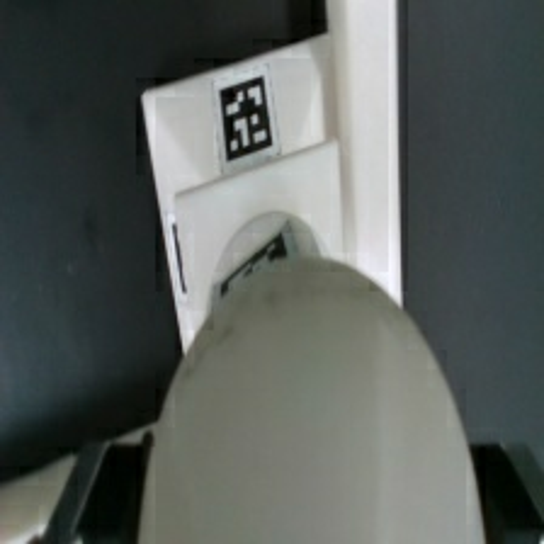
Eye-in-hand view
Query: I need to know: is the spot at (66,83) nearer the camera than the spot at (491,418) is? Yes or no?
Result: yes
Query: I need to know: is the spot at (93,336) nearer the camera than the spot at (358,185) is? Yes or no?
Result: no
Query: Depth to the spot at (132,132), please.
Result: 7.0 inches
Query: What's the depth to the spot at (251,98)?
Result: 6.7 inches
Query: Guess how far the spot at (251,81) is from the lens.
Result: 6.7 inches
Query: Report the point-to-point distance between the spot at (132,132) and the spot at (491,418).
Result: 9.0 inches
